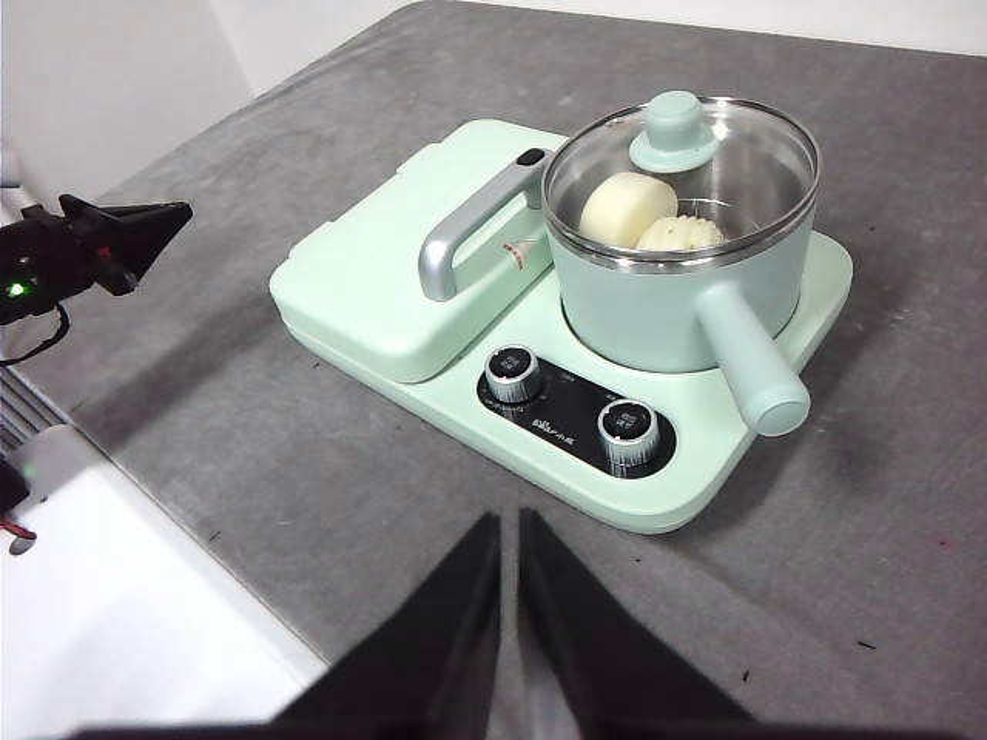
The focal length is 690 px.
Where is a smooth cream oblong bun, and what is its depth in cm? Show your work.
Position in the image: (628, 201)
Edge pixels: (603, 181), (643, 232)
Apparent span = sqrt((643 - 603)^2 + (232 - 181)^2) = 65 px
Real span: about 4.2 cm
Distance from the camera = focal length * real span / apparent span = 690 * 4.2 / 65 = 44.6 cm
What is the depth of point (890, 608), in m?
0.360
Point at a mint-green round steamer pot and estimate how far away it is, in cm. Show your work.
Position in the image: (700, 309)
Edge pixels: (672, 371), (683, 92)
Apparent span = sqrt((683 - 672)^2 + (371 - 92)^2) = 279 px
Real span: about 15.5 cm
Distance from the camera = focal length * real span / apparent span = 690 * 15.5 / 279 = 38.3 cm
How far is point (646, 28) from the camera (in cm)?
86.6
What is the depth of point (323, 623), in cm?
41.5
